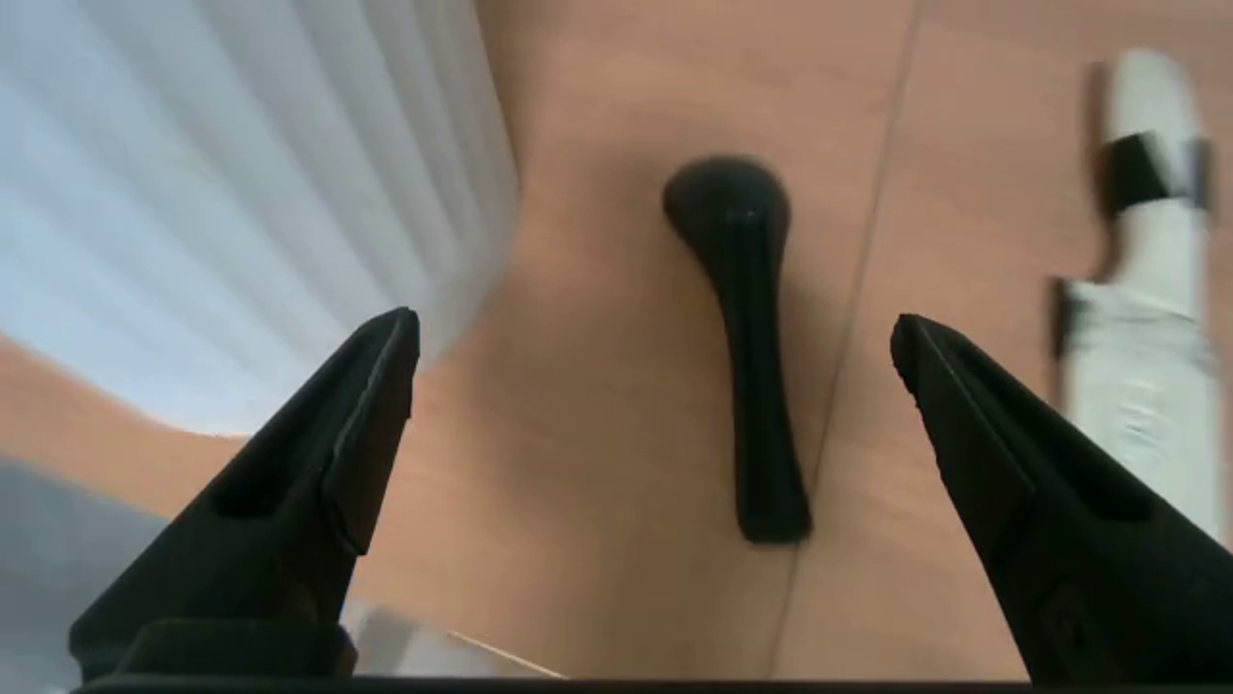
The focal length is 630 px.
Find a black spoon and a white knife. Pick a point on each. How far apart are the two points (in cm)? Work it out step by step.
Black spoon: pixel (748, 367), depth ~ 21.8 cm
White knife: pixel (1137, 330), depth ~ 23.7 cm
Difference across the image ~ 15.3 cm
Depth difference = 23.7 - 21.8 = 1.9 cm
Total distance = sqrt(difference across the image**2 + depth difference**2) = sqrt(15.3**2 + 1.9**2) = 15.4 cm
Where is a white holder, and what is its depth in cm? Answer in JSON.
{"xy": [230, 174], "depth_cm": 11.6}
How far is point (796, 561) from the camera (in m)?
0.21
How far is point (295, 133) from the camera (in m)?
0.12
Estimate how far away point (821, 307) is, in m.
0.25
